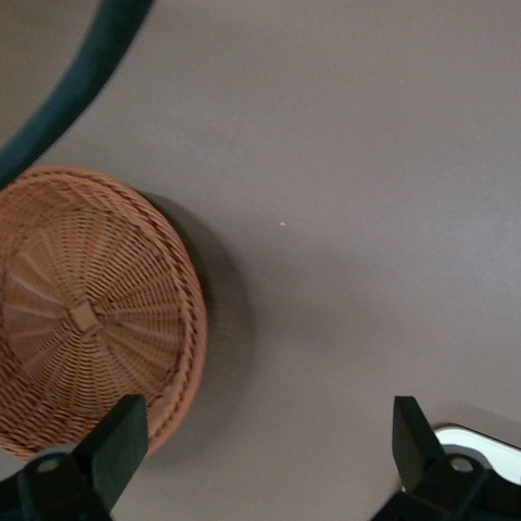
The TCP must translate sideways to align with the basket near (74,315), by 22.5 cm left.
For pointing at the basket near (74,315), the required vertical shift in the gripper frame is down.
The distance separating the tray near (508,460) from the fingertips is 30.9 cm.
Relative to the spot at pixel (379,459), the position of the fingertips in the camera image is higher.
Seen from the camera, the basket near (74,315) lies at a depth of 43.4 cm.
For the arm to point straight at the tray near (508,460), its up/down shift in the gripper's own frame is 15.3 cm down.
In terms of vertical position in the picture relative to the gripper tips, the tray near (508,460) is further down.
